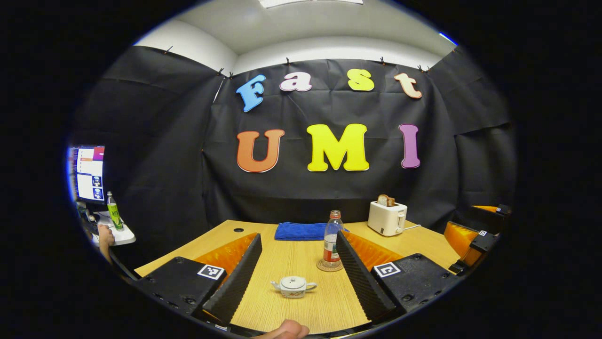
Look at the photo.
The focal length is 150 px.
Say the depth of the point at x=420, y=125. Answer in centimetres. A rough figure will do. approximately 67 cm
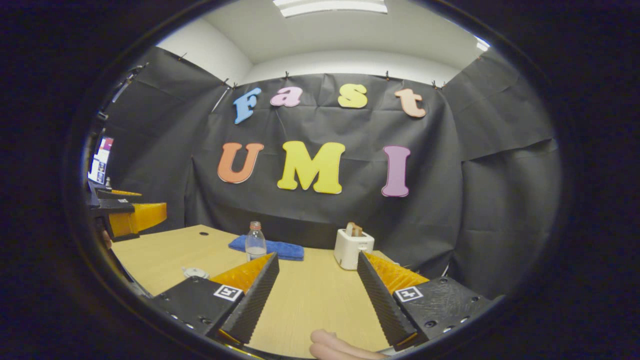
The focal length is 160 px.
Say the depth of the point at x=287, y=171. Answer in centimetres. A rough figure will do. approximately 90 cm
